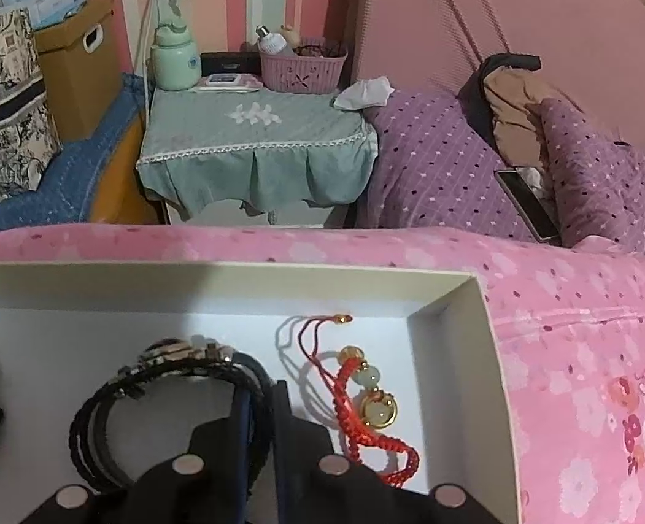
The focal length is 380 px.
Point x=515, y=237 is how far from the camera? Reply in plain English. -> Maybe 58.8 centimeters.
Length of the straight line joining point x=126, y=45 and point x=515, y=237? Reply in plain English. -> Around 93.4 centimeters.
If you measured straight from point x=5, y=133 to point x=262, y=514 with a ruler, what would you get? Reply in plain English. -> Roughly 62.9 centimeters in a straight line.
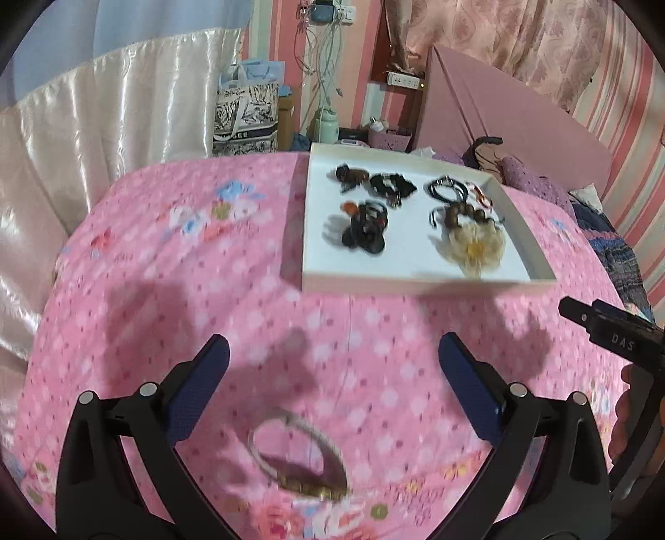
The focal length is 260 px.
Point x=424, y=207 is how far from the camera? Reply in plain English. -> Maybe 33.8 centimeters.
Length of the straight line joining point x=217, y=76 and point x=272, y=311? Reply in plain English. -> Around 58.3 centimeters.
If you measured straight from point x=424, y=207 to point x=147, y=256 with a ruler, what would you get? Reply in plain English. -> Roughly 35.4 centimeters in a straight line.
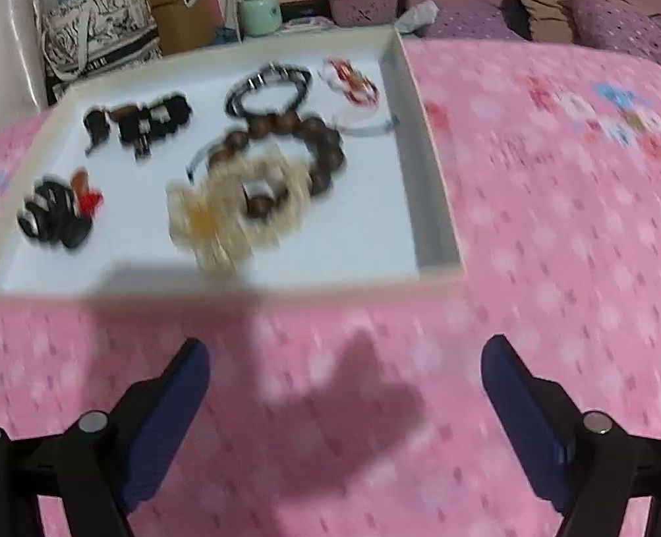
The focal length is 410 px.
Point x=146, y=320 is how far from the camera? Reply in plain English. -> Maybe 22.2 centimeters.
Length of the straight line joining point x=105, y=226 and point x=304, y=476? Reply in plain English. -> Around 21.6 centimeters.
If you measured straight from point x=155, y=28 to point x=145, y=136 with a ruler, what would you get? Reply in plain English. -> Roughly 64.6 centimeters in a straight line.
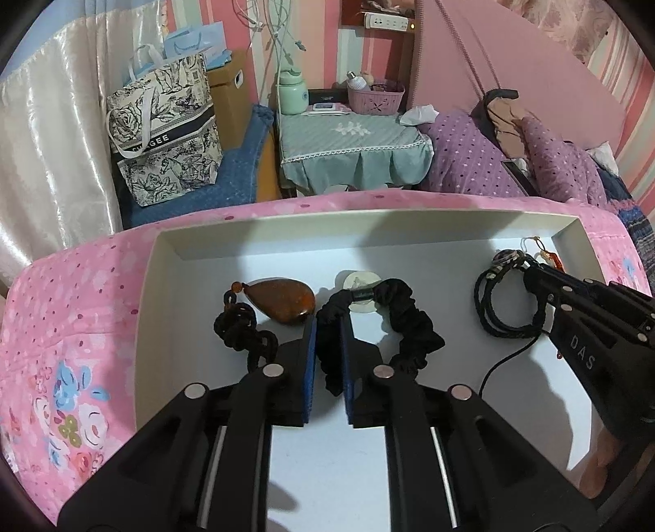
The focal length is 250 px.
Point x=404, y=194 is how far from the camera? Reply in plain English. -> Maybe 17.4 centimeters.
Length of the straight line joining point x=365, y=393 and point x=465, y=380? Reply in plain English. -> Around 8.8 centimeters.
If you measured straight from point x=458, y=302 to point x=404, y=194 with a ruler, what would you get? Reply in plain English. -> Roughly 8.5 centimeters in a straight line.
